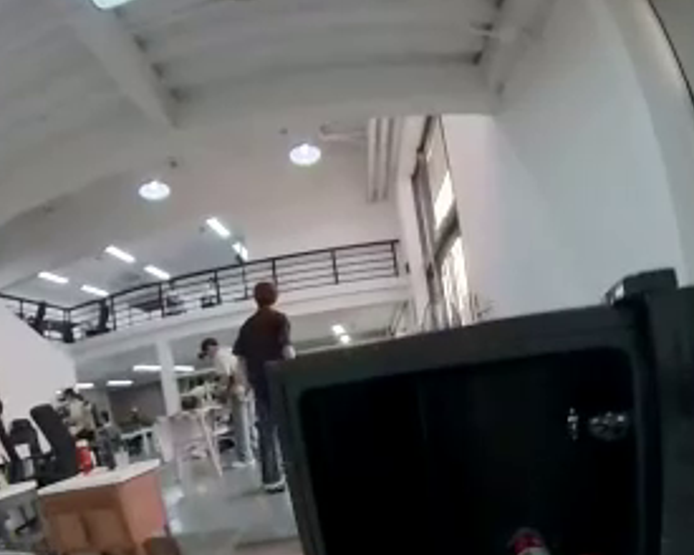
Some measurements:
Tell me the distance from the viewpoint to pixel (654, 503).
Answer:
20.6cm
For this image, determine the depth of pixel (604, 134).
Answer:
145.4cm
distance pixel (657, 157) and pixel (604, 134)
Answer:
35.3cm
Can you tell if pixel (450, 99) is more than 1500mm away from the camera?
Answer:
yes
